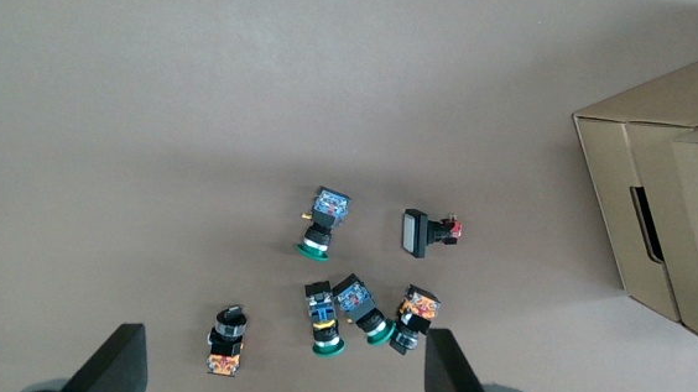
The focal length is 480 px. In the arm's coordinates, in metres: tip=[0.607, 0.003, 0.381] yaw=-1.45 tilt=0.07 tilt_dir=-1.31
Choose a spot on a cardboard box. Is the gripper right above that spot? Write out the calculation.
Cardboard box: at (647, 137)
Going straight down, the gripper lands at: (287, 181)
Offset right in the picture ≈ 0.336 m
Offset up in the picture ≈ 0.050 m
Picture right, in the arm's axes = (cos(yaw), sin(yaw)) = (cos(-1.45), sin(-1.45)) = (0.121, -0.993)
Picture up, in the arm's axes = (-sin(yaw), cos(yaw)) = (0.993, 0.121)
Move = offset right * picture right + offset up * picture up = 0.336 * (0.121, -0.993) + 0.050 * (0.993, 0.121) = (0.090, -0.328) m
Goal = tip + move = (0.607, 0.003) + (0.090, -0.328) = (0.697, -0.325) m
Length of the move = sqrt(0.090^2 + (-0.328)^2) = 0.340 m
Lined up (within 0.02 m)? 0.340 >= 0.02, so no
